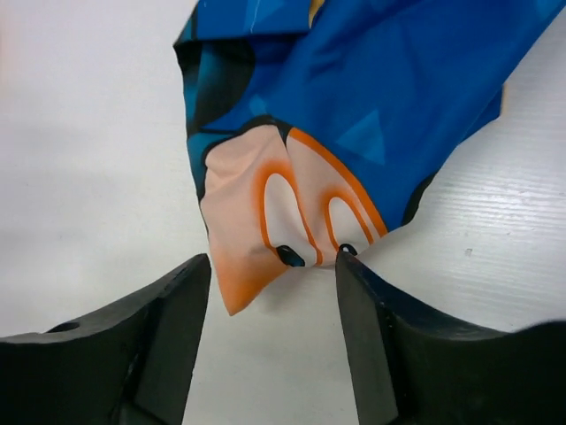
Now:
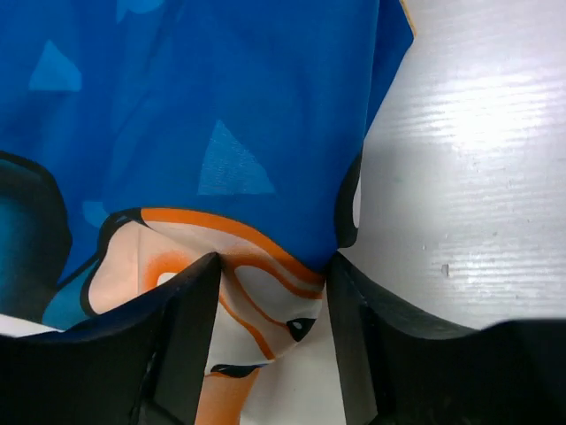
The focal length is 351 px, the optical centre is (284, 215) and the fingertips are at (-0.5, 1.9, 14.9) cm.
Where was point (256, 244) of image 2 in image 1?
[353, 190]
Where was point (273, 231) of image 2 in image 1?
[370, 187]
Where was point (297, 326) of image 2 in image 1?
[345, 250]
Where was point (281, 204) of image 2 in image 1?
[384, 174]
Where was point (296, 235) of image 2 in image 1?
[384, 196]
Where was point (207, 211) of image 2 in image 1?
[334, 154]
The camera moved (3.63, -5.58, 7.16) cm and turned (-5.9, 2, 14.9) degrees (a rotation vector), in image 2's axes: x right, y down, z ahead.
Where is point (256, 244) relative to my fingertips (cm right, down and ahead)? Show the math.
In image 1: (353, 190)
Lens distortion: small
Corrected for the turn = (353, 190) rotated by (5.9, -2, -14.9) degrees = (328, 138)
Shift in y = 138 − 244 = -106 px
Pixels from centre = 138 − 215 = -77 px
Depth = (focal length × move down − pixels from centre × move ahead) / shift = (351 × (-5.58) − (-77) × 7.16) / (-106) = (-1958.58 − (-551.32)) / (-106) = -1407.26 / (-106) = 13.3 cm
Right of the camera = (x − centre x) × depth / focal length = (256 − 284) × 13.3 / 351 = -1.1 cm
Down from the camera = (y − centre y) × depth / focal length = (244 − 215) × 13.3 / 351 = 1.1 cm
Offset = (right, down, depth) − fingertips = (-1.1, 1.1, 13.3) − (-0.5, 1.9, 14.9) = (-0.6, -0.8, -1.6) cm
Between the fingers? maybe
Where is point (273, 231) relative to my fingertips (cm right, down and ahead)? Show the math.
In image 1: (370, 187)
Lens distortion: small
Corrected for the turn = (370, 187) rotated by (5.9, -2, -14.9) degrees = (344, 131)
Shift in y = 131 − 231 = -100 px
Pixels from centre = 131 − 215 = -84 px
Depth = (focal length × move down − pixels from centre × move ahead) / shift = (351 × (-5.58) − (-84) × 7.16) / (-100) = (-1958.58 − (-601.44)) / (-100) = -1357.14 / (-100) = 13.6 cm
Right of the camera = (x − centre x) × depth / focal length = (273 − 284) × 13.6 / 351 = -0.4 cm
Down from the camera = (y − centre y) × depth / focal length = (231 − 215) × 13.6 / 351 = 0.6 cm
Offset = (right, down, depth) − fingertips = (-0.4, 0.6, 13.6) − (-0.5, 1.9, 14.9) = (0.1, -1.3, -1.3) cm
Between the fingers? no
